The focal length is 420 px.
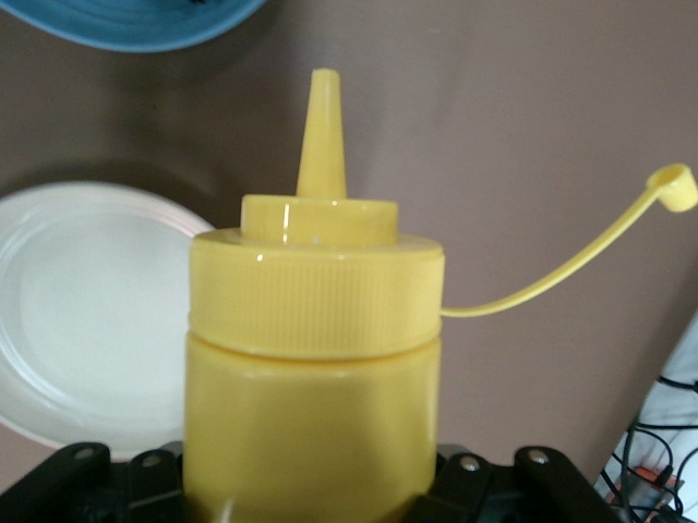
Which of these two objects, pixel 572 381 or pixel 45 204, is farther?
pixel 572 381

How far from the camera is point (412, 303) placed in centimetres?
15.1

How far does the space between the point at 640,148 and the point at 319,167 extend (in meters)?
0.270

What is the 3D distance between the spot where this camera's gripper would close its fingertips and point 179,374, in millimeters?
185

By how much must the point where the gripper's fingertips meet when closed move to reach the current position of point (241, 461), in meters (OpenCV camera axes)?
(-0.011, -0.021, -0.081)

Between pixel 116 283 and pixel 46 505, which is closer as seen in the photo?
pixel 46 505

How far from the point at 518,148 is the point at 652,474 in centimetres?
39.4

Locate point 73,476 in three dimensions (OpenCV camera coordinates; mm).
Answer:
(-62, 48, 94)

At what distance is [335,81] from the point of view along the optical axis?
9.36 inches

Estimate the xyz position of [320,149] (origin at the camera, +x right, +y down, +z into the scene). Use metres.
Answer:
(-0.012, -0.043, 0.161)

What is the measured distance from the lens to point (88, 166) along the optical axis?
0.808 feet

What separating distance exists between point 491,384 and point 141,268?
0.294m

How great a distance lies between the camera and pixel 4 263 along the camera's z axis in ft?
0.825

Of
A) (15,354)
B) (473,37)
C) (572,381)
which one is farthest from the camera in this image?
(572,381)

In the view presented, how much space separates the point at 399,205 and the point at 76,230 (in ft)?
0.665

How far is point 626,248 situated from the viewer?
33.4 cm

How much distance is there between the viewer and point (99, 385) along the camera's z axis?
0.987 ft

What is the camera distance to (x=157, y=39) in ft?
0.688

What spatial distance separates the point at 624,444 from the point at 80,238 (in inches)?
20.43

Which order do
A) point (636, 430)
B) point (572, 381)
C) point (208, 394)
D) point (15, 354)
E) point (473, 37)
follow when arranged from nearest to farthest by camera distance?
point (208, 394), point (473, 37), point (15, 354), point (572, 381), point (636, 430)

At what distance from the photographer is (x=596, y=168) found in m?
0.301

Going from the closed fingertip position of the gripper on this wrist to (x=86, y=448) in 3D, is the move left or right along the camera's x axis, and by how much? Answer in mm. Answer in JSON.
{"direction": "left", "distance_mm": 54}

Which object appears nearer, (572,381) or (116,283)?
(116,283)

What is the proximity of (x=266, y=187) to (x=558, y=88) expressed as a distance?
0.201m

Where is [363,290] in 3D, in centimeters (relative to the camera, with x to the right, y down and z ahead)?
(0.2, 0.5, 7.3)

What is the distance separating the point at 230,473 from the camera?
3.33 inches

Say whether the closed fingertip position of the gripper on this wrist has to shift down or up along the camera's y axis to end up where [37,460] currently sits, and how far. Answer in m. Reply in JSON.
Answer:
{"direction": "down", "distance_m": 0.093}
